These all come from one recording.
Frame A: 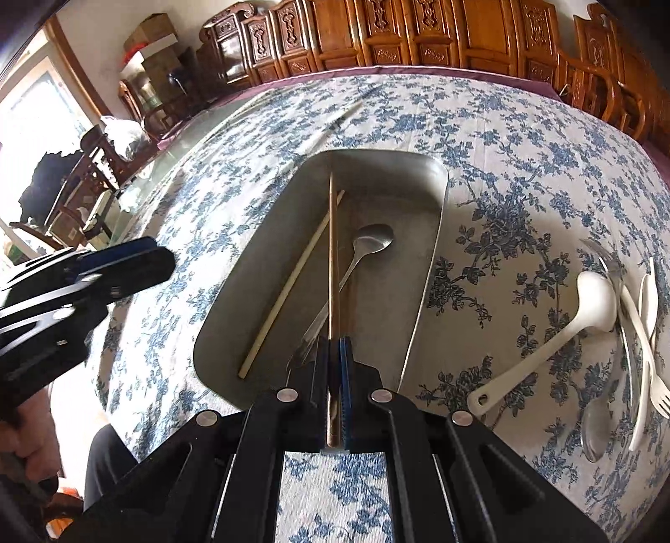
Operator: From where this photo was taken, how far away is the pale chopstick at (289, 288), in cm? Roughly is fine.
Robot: Around 21 cm.
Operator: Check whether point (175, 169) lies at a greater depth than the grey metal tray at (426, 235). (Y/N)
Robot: Y
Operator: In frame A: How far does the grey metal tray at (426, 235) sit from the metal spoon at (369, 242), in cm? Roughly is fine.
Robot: Somewhere around 5 cm.
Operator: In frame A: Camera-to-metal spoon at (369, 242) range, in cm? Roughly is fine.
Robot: The metal spoon at (369, 242) sits about 21 cm away.
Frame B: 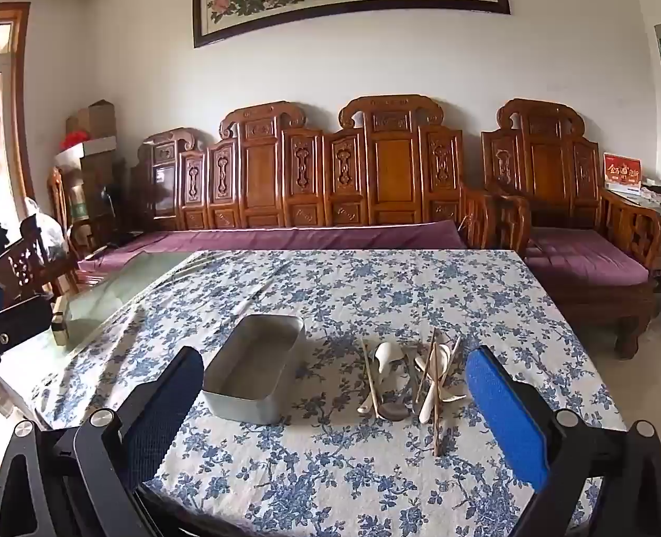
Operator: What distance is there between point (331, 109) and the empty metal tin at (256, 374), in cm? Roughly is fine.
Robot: Roughly 144 cm.
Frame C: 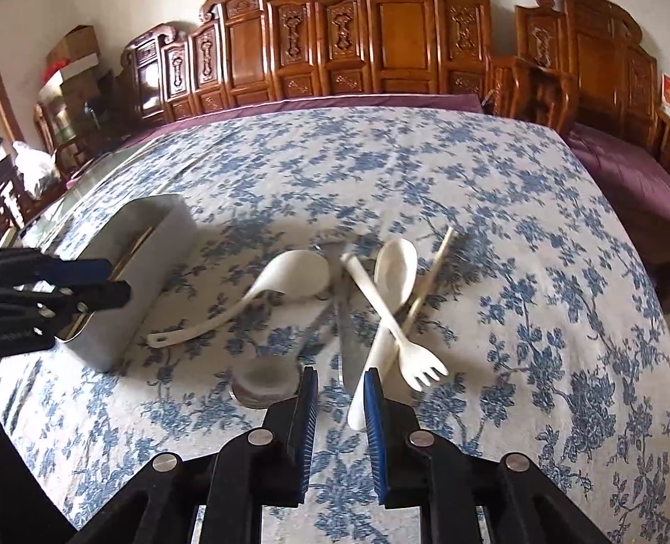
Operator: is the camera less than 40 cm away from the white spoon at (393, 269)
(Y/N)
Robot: Y
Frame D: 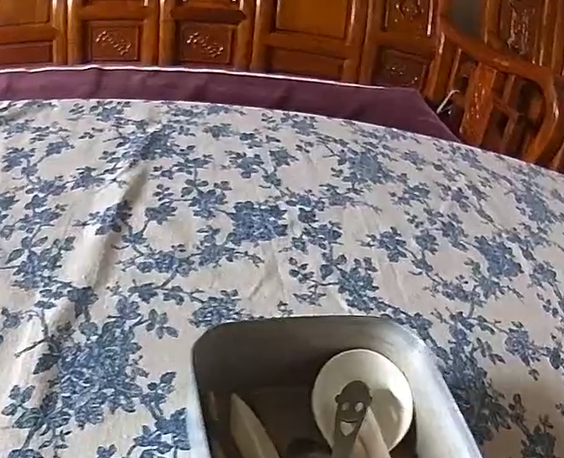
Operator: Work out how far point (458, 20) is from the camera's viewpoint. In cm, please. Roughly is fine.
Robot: Around 130 cm.
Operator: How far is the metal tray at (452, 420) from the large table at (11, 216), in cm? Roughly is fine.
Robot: Somewhere around 36 cm.
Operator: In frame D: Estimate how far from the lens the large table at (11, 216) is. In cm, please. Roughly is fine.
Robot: It's about 39 cm away.
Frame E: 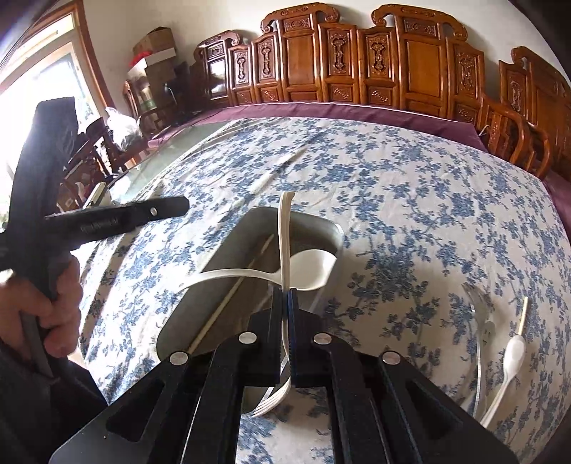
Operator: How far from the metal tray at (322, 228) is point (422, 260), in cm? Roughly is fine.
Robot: Just about 13 cm.
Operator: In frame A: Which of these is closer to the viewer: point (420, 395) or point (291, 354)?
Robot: Point (420, 395).
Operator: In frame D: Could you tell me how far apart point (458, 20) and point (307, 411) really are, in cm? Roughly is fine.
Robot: approx 132 cm
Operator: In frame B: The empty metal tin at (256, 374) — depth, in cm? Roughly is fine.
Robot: Close to 51 cm.
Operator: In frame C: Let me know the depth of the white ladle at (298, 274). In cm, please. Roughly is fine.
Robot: I'd estimate 25 cm.
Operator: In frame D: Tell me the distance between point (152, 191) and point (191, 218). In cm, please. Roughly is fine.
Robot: Just about 5 cm.
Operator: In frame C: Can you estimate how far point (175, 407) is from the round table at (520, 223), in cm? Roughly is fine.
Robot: It's about 37 cm.
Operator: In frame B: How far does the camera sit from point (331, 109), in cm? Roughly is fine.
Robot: I'd say 154 cm.
